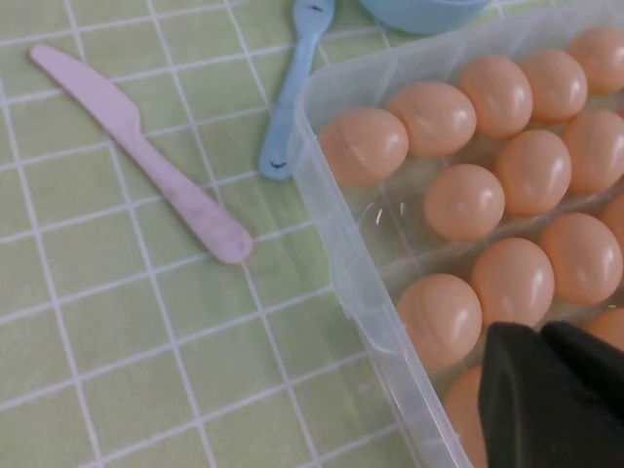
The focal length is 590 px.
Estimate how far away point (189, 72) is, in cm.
36.6
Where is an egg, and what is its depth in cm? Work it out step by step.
Position in the image: (363, 143)
Edge pixels: (349, 111), (383, 179)
Size in the image = √((383 − 349)² + (179 − 111)²) = 76 px
True size ≈ 4.2 cm
Distance from the camera = focal length × true size / size in the image = 590 × 4.2 / 76 = 32.6 cm
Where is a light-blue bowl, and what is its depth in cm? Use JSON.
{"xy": [419, 17], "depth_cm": 38.5}
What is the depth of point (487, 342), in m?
0.11
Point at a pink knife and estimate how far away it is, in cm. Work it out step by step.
Position in the image: (111, 107)
Edge pixels: (52, 48), (246, 258)
Size in the image = √((246 − 52)² + (258 − 48)²) = 286 px
True size ≈ 17.1 cm
Distance from the camera = focal length × true size / size in the image = 590 × 17.1 / 286 = 35.3 cm
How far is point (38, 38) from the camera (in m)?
0.36
